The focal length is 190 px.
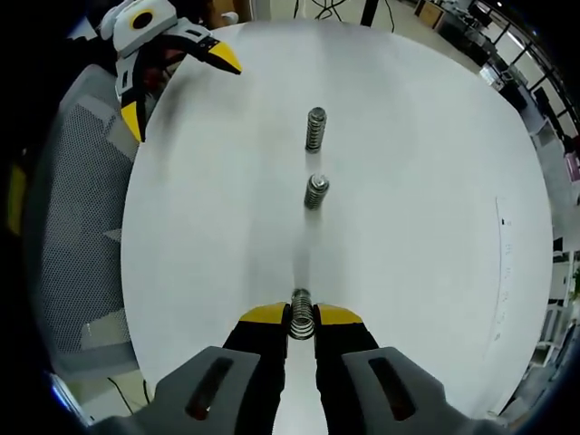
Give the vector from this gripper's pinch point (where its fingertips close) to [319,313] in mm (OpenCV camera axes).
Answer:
(8, -12, -30)

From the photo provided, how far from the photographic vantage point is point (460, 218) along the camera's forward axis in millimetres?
183

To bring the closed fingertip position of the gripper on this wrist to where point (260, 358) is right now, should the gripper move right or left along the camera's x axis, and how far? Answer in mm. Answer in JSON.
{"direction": "left", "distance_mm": 17}

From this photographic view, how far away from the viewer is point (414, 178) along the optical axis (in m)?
0.190

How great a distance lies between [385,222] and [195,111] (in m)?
0.274

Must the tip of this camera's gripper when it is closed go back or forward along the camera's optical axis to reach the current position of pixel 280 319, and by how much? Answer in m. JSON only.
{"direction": "back", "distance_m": 0.040}

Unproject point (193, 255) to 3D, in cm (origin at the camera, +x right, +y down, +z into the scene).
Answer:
(-10.5, 3.4, 17.4)

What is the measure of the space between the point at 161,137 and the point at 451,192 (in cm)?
39.5

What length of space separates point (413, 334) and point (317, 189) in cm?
19.3

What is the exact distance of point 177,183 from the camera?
186 millimetres

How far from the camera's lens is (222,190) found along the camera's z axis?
0.185 meters

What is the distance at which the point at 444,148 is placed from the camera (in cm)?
19.9

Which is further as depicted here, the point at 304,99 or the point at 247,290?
the point at 304,99

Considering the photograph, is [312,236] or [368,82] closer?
[312,236]

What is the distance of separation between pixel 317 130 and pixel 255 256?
128 mm

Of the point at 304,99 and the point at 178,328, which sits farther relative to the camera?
the point at 304,99

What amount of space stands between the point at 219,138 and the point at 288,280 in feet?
0.569

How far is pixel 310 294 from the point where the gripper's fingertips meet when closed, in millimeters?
43

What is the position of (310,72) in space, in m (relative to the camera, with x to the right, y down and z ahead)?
(0.019, -0.216, 0.216)

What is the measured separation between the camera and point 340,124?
0.653 ft

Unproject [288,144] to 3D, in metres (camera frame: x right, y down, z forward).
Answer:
(-0.009, -0.082, 0.194)

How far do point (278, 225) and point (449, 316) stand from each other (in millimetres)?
239

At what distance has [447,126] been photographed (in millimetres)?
207

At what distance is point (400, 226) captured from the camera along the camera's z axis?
18.0 cm

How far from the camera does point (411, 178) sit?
18.9 centimetres
